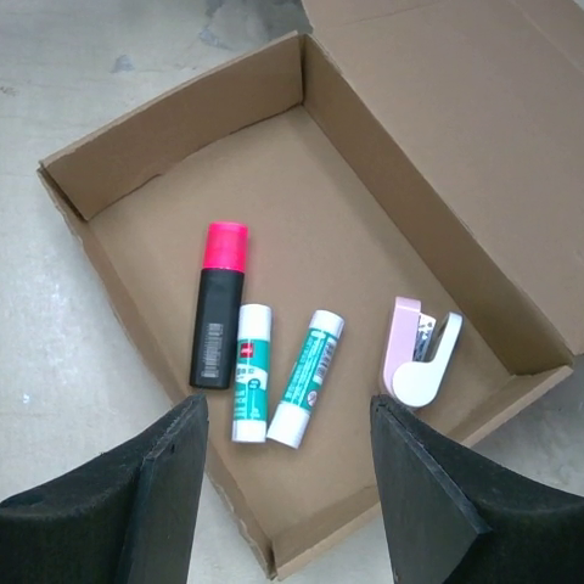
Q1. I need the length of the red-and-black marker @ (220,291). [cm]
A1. 10.5 cm

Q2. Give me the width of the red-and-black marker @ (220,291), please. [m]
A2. 0.025 m

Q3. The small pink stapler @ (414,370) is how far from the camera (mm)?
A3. 302 mm

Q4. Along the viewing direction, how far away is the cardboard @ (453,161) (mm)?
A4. 317 mm

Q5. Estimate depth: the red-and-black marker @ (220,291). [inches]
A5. 12.8 in

